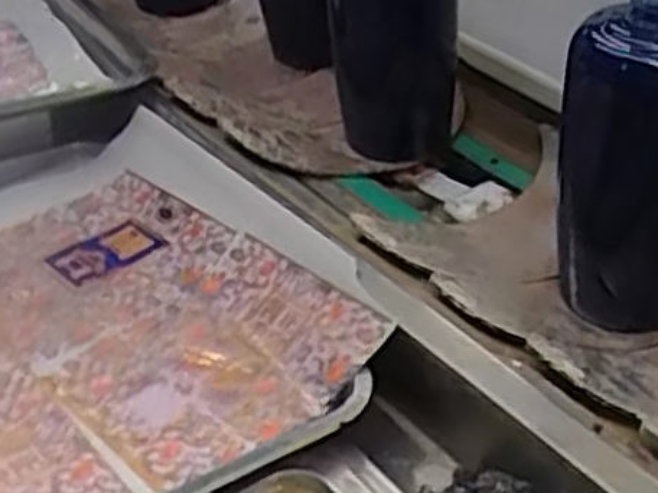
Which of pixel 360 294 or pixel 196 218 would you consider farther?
pixel 196 218

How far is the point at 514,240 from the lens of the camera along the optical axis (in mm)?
616

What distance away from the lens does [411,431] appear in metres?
0.584

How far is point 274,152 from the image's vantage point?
71.2 cm

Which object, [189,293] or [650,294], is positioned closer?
[650,294]

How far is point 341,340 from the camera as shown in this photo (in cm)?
56.6

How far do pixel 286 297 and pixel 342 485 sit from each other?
0.409 ft

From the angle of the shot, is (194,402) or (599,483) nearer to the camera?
(599,483)

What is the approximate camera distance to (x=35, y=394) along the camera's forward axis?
57.5 cm

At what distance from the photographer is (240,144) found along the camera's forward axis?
724mm

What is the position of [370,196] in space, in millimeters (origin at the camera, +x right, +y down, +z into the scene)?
(27, -33, 680)

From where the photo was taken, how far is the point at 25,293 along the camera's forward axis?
640 mm

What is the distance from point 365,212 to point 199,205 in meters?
0.108

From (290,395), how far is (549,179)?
223 mm

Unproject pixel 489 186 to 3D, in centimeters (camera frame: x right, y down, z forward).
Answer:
(10.6, -3.9, 68.1)

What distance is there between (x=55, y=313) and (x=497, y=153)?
0.294 meters

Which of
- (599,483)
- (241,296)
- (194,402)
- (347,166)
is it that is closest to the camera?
(599,483)

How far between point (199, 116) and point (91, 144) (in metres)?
0.076

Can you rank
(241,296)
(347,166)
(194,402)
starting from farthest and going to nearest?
(347,166), (241,296), (194,402)

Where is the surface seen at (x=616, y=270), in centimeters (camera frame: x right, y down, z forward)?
(16.5, 1.4, 58.4)

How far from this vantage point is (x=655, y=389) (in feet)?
1.684

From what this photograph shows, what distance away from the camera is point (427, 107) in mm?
719

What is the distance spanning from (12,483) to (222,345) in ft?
0.414
